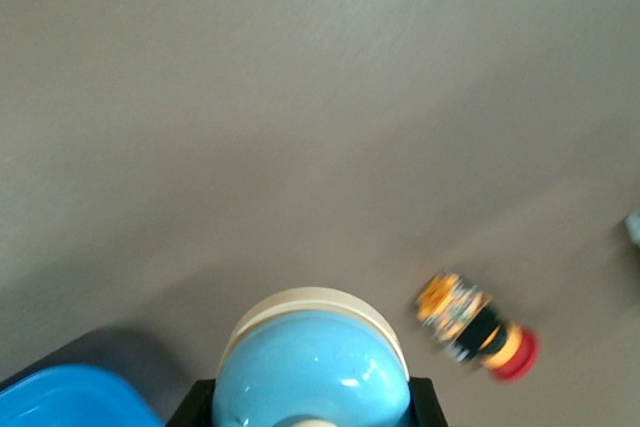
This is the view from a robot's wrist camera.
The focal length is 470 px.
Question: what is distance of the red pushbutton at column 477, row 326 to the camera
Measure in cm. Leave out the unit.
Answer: 28.4

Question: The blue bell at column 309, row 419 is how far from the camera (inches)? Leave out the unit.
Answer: 4.6

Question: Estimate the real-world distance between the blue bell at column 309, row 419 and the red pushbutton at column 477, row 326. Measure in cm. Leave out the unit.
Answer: 19.0

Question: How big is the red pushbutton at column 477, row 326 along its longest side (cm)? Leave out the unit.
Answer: 8.1

